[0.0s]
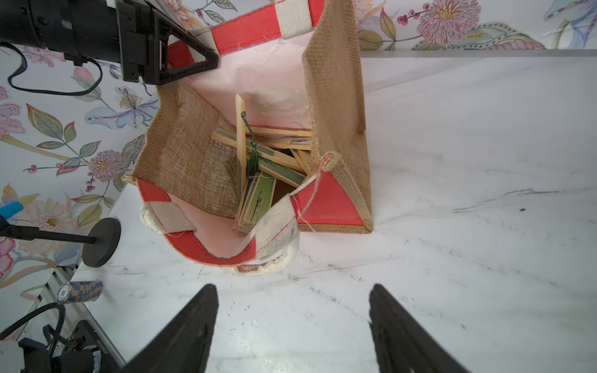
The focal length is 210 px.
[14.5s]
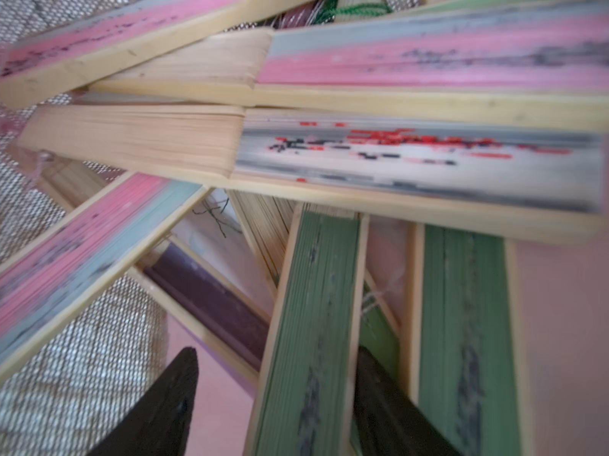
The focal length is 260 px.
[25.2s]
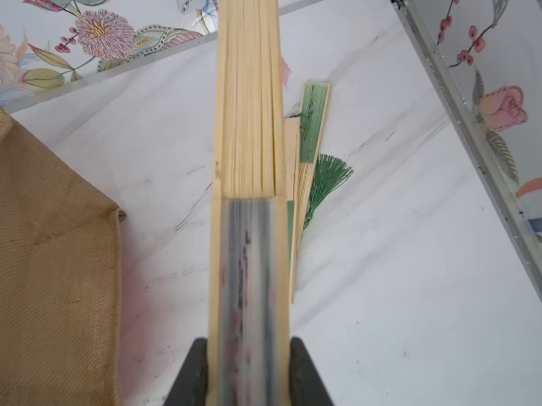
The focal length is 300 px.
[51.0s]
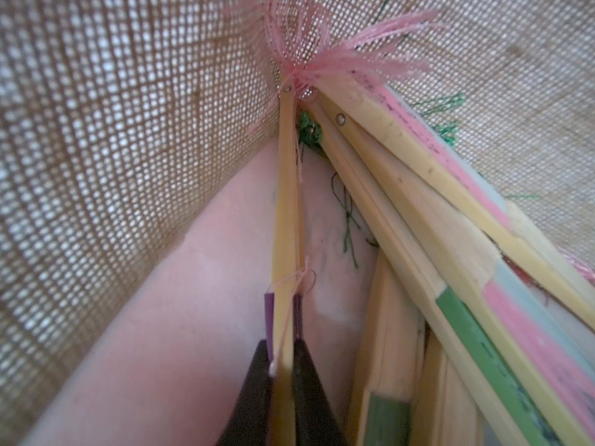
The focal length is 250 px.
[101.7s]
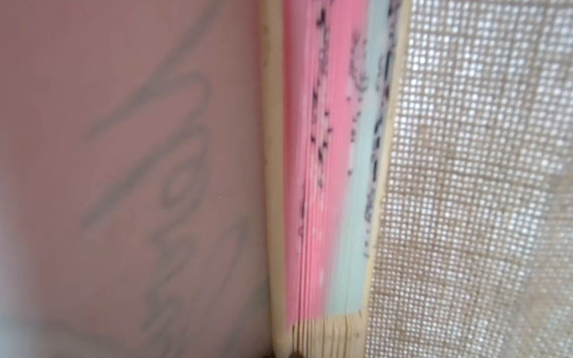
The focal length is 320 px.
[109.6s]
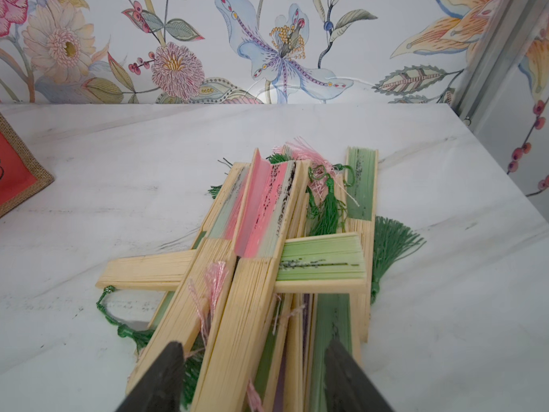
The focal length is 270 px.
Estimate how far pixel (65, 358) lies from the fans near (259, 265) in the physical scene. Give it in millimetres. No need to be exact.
154 mm
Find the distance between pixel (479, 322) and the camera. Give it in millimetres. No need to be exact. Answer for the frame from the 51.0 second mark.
103 mm
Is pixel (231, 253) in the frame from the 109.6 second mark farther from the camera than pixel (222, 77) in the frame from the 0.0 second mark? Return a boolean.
false
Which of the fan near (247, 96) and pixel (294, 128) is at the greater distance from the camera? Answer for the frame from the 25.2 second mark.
pixel (294, 128)
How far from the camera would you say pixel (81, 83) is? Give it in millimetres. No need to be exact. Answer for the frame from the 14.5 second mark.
93 mm
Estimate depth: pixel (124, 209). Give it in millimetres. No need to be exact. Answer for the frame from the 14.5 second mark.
90 mm
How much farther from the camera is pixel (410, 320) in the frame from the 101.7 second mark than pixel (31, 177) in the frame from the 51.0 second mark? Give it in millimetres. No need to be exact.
70 mm
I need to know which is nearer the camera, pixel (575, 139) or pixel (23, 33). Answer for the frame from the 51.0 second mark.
pixel (23, 33)
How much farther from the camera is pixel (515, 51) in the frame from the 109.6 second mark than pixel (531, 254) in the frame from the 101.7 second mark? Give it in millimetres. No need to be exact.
286 mm
